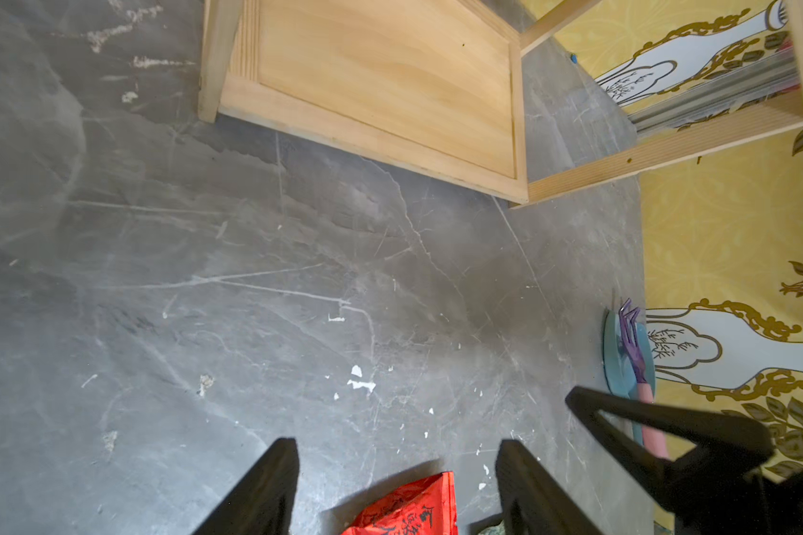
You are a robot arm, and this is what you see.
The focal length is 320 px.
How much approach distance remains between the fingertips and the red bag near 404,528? 0.062m
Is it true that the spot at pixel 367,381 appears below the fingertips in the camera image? no
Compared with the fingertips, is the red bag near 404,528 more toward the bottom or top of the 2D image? bottom
